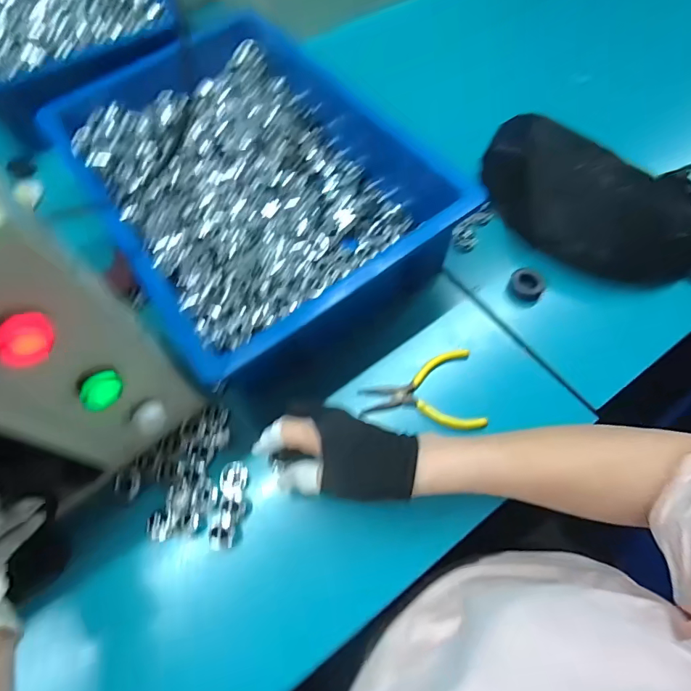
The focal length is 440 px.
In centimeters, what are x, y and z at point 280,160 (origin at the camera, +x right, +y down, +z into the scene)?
(-8.3, -23.6, 55.4)

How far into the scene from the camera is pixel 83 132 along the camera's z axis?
0.530 metres

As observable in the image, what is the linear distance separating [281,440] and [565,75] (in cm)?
109.8

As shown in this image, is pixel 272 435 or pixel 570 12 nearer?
pixel 272 435

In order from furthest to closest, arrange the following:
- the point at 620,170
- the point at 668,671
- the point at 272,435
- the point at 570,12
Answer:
1. the point at 570,12
2. the point at 620,170
3. the point at 272,435
4. the point at 668,671

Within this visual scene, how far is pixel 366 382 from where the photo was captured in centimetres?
46.2

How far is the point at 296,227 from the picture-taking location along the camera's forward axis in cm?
50.8

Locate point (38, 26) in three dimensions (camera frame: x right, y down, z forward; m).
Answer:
(-0.414, -0.431, 0.588)

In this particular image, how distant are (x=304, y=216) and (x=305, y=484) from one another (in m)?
0.310

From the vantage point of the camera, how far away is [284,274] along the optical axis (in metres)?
0.474

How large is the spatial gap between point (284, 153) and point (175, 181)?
0.458 ft

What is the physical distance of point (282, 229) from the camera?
50.6 centimetres

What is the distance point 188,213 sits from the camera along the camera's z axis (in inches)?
20.16

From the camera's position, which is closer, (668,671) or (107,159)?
(668,671)

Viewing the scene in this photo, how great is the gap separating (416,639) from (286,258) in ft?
1.249

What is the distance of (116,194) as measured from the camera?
0.504 metres

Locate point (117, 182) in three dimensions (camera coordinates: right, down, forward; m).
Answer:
(-0.266, -0.191, 0.510)

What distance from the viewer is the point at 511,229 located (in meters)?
0.536

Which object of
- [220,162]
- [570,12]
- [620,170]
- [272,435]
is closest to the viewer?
[272,435]

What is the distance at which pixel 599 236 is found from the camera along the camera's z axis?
1.545ft

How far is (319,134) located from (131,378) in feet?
1.267

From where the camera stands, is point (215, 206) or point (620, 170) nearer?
point (620, 170)

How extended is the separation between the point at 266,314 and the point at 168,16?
50.5 centimetres
